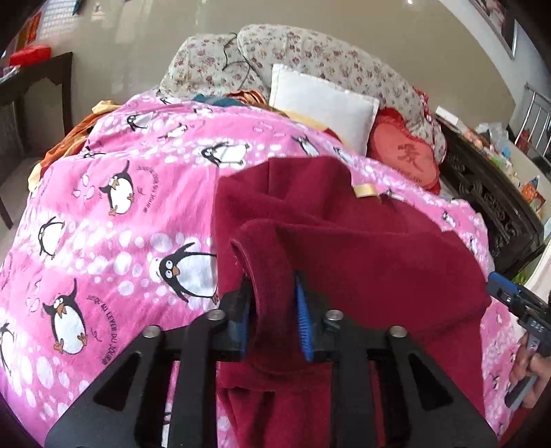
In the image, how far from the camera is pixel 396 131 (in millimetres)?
704

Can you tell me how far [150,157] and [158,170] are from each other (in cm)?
2.7

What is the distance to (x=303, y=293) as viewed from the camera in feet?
0.301

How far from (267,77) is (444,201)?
0.690m

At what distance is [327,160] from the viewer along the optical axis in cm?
18.7

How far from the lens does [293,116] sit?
0.569 m

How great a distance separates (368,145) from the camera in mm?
723

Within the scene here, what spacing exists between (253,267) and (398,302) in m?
0.127

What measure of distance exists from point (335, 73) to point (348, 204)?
71.5 centimetres

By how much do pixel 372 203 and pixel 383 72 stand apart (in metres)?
0.803

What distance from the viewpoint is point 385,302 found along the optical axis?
0.138 m

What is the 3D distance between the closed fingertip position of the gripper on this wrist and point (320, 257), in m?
0.034

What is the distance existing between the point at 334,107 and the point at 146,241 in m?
0.674

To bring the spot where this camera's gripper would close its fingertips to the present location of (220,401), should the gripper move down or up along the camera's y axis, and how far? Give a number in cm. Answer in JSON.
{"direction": "down", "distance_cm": 8.7}

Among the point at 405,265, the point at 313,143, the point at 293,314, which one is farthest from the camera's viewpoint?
the point at 313,143

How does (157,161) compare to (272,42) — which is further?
(272,42)

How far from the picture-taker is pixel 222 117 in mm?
273

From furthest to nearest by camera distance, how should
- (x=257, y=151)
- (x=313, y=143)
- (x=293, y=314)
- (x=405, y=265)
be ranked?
(x=313, y=143), (x=257, y=151), (x=405, y=265), (x=293, y=314)

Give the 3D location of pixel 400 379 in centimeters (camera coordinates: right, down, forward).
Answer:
(3.9, 4.7, 4.2)

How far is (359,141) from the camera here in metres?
0.654

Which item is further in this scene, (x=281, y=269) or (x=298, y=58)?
(x=298, y=58)

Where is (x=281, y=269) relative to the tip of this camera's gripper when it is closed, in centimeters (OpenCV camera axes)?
(0.5, -1.3, -2.8)

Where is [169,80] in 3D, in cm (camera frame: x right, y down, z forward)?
(-39.2, -55.4, 60.2)

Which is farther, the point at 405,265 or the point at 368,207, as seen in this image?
the point at 368,207

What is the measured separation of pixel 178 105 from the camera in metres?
0.354

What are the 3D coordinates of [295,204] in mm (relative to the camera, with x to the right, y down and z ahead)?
(19, -16, 164)

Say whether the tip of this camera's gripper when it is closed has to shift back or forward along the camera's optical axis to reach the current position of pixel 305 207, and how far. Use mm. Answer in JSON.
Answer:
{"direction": "forward", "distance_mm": 34}
